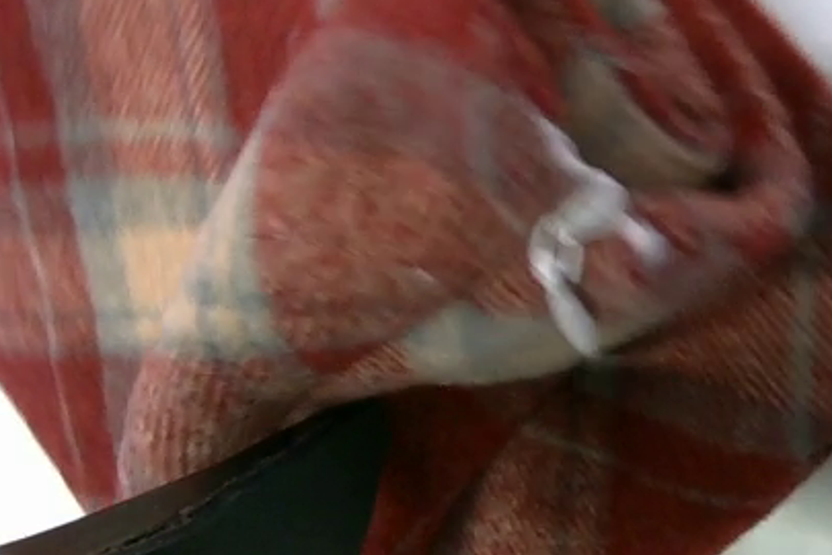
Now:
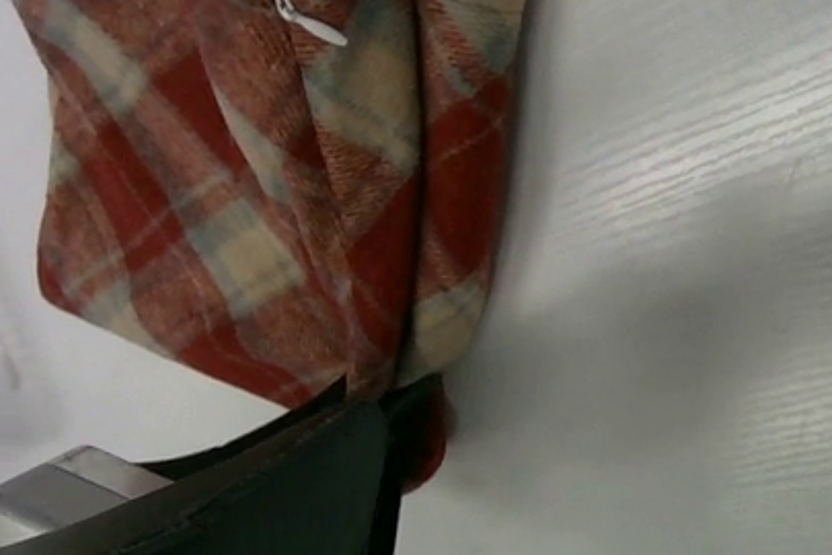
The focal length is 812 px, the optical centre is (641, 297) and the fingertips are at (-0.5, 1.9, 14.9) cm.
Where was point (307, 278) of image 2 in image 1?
[269, 344]
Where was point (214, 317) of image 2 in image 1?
[66, 334]
